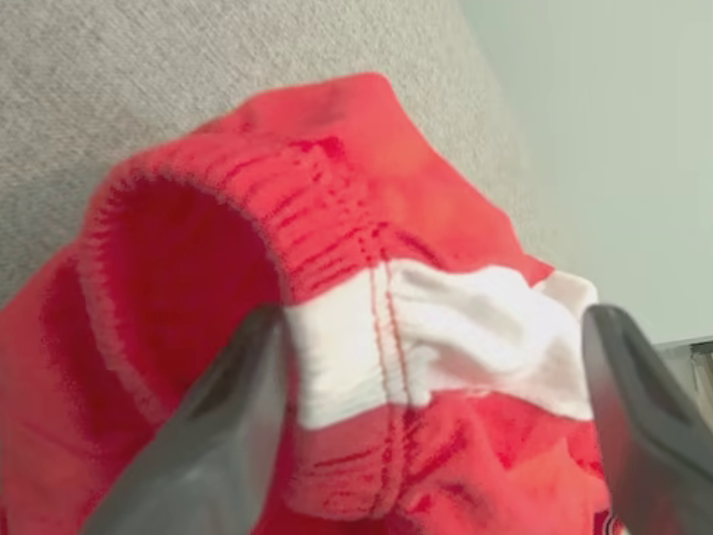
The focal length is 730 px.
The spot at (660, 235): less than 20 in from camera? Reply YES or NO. NO
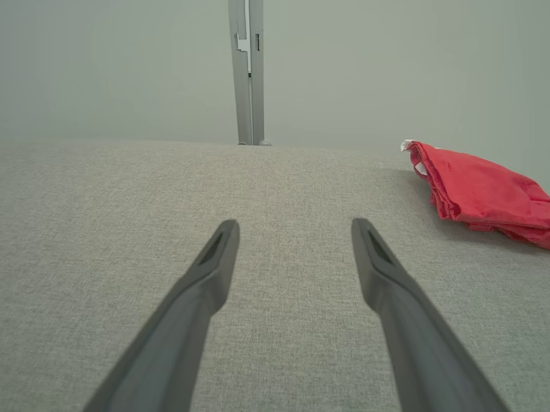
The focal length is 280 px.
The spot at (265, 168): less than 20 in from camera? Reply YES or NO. YES
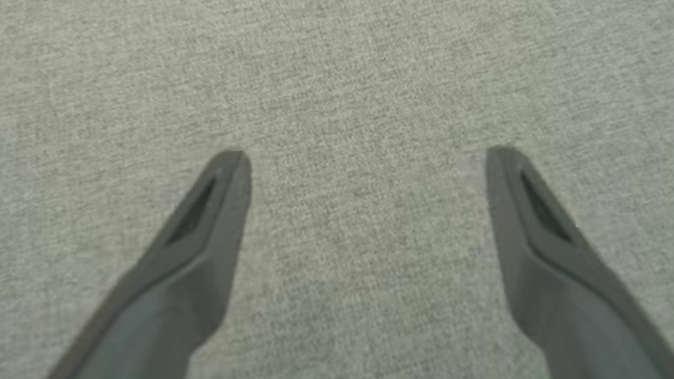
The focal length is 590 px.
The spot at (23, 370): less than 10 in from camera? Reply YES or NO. YES
